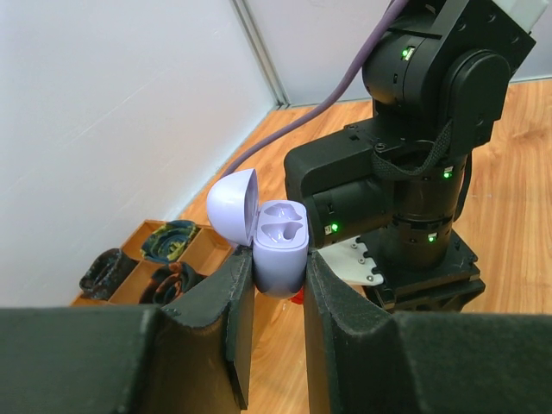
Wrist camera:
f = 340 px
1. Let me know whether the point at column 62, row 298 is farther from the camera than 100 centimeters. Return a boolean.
False
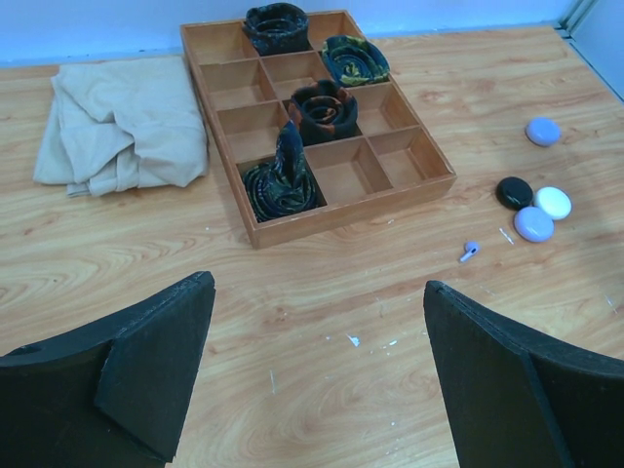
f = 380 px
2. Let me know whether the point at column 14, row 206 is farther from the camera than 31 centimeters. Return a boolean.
True
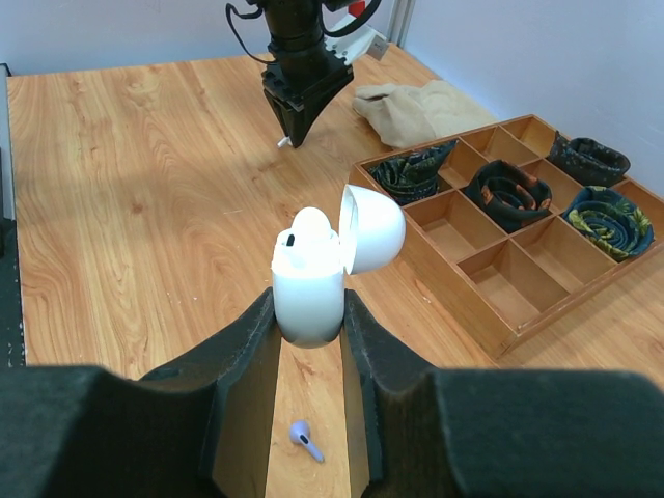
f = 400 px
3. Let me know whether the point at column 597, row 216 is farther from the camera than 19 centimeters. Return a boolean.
True
